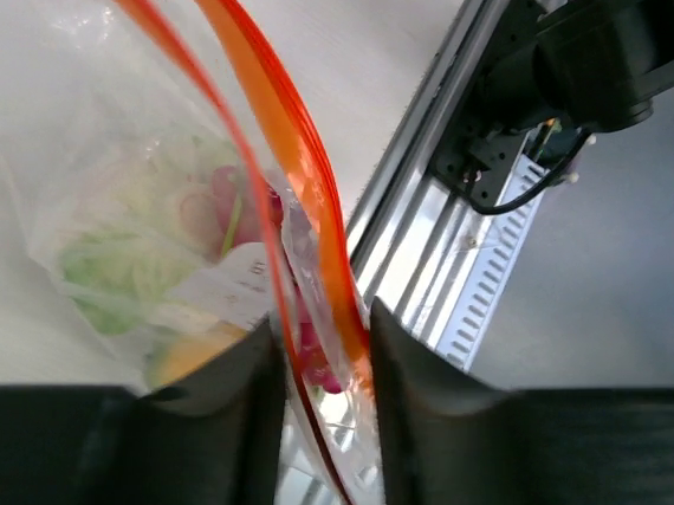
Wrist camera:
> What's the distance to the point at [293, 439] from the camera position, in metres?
0.333 m
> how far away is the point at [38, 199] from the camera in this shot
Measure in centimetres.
27.7 cm
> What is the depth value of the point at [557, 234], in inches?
17.2 in
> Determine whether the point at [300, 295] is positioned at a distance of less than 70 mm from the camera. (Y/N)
N
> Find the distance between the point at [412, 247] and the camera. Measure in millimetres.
377 mm
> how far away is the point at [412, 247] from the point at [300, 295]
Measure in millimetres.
251 mm
